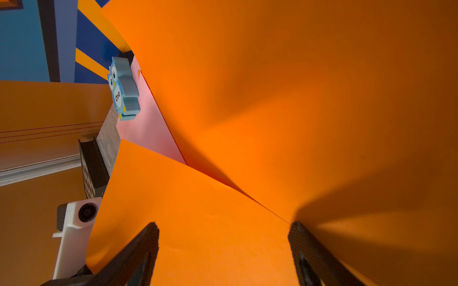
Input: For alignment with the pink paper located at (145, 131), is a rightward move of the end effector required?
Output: no
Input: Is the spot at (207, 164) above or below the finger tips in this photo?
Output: The spot at (207, 164) appears above the finger tips in the photo.
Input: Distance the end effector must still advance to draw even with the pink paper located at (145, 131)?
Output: About 14.3 centimeters, forward only.
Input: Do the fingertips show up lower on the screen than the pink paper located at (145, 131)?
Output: Yes.
